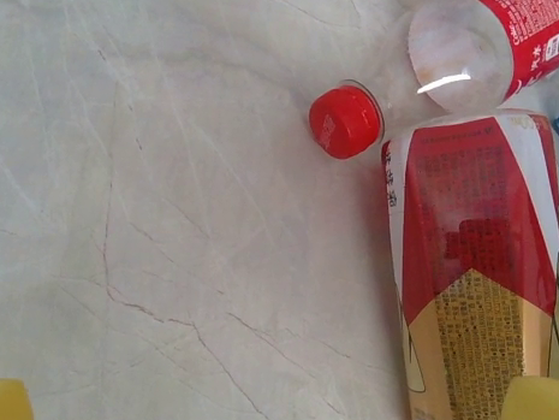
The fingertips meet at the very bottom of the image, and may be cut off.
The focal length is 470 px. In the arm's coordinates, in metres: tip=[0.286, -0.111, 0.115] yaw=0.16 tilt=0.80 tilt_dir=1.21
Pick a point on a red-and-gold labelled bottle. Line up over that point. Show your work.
Red-and-gold labelled bottle: pixel (480, 320)
Spot straight below the gripper: (147, 368)
Offset right in the image ≈ 0.108 m
Offset up in the image ≈ 0.017 m
Image right, in the arm's axes = (cos(yaw), sin(yaw)) = (cos(0.16), sin(0.16)) = (0.987, 0.159)
Image up, in the arm's axes = (-sin(yaw), cos(yaw)) = (-0.159, 0.987)
Move = offset right × image right + offset up × image up = 0.108 × (0.987, 0.159) + 0.017 × (-0.159, 0.987) = (0.104, 0.034) m
New position = tip + move = (0.286, -0.111) + (0.104, 0.034) = (0.390, -0.077) m
Distance to move = √(0.104² + 0.034²) = 0.109 m
Lined up to begin with (within 0.02 m)? 0.109 ≥ 0.02, so no
